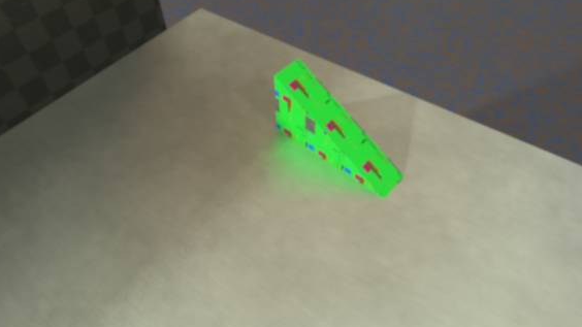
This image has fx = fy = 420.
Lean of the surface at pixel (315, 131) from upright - 1 degree
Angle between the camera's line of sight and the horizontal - 51 degrees
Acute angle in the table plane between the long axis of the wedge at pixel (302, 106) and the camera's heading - 48 degrees
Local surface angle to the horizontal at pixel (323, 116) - 28 degrees
